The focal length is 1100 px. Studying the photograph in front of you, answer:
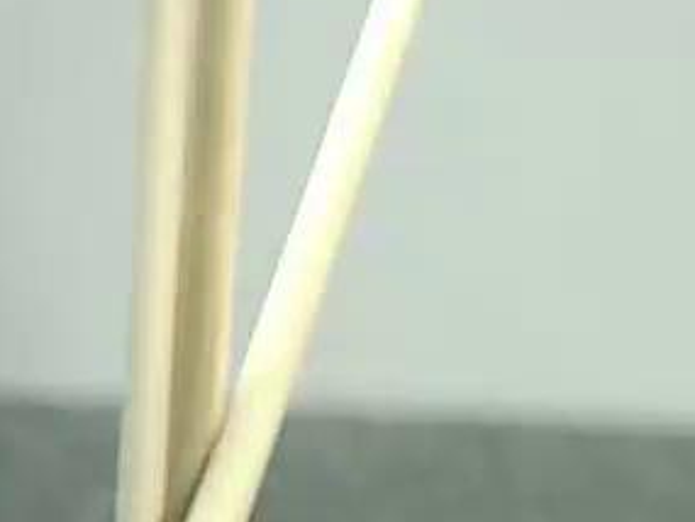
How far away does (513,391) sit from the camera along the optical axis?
1.522ft

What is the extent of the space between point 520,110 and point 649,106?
43 mm

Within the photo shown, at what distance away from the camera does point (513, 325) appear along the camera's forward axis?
0.45 metres

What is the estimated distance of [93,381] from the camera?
0.45m

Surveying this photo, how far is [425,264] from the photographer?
0.43m

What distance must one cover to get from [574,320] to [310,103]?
5.60 inches

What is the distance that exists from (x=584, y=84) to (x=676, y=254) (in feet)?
0.28

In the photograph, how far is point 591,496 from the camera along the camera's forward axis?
1.420 ft

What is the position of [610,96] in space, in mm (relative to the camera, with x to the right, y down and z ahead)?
(88, -54, 389)

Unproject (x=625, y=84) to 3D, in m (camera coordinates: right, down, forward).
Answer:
(0.092, -0.058, 0.387)

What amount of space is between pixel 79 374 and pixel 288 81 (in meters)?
0.16

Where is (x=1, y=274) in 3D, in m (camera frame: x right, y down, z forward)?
(-0.135, 0.005, 0.422)

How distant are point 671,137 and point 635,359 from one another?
0.326 feet

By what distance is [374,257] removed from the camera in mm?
424

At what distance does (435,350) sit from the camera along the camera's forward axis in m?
0.45

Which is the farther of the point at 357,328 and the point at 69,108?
the point at 357,328

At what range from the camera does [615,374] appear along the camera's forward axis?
460mm

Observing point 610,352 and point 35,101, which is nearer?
point 35,101

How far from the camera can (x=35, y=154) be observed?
0.39 meters
